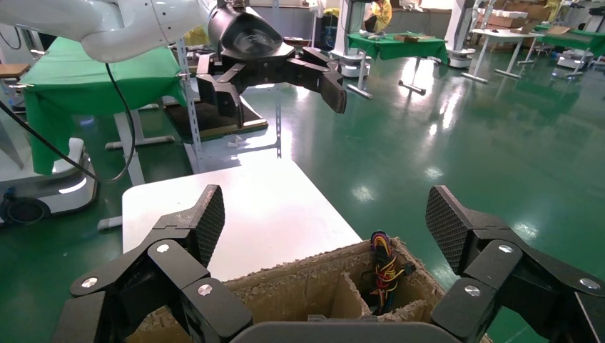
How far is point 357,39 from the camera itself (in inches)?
147.31

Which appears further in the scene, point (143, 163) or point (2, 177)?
point (143, 163)

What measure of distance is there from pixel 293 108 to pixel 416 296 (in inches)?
129.58

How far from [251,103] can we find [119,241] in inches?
89.34

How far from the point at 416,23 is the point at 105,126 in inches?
258.04

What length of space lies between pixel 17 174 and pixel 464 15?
20.132 feet

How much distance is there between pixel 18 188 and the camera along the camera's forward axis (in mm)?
1616

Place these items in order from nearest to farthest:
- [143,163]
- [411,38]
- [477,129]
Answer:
[143,163], [477,129], [411,38]

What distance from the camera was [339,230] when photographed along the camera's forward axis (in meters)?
0.911

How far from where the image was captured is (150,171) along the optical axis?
2.169m

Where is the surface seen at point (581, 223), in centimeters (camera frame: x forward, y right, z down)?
(199.5, 178.8, 31.2)

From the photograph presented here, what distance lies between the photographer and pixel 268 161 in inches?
46.48

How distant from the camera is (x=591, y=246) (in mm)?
1820

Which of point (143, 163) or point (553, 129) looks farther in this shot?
point (553, 129)

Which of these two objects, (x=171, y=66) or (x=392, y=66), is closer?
(x=171, y=66)

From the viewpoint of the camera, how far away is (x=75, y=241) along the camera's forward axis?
161.9cm

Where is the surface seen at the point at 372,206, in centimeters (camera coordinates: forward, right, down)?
(210.2, 45.8, 21.0)

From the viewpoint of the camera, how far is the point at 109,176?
211.9cm

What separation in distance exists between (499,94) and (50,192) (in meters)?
4.861

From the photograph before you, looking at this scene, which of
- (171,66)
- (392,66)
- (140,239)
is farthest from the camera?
(392,66)

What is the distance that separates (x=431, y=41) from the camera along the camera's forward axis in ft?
12.271

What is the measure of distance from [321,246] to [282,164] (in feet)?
1.367

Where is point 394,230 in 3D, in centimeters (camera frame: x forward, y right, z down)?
(190.7, 54.8, 33.9)
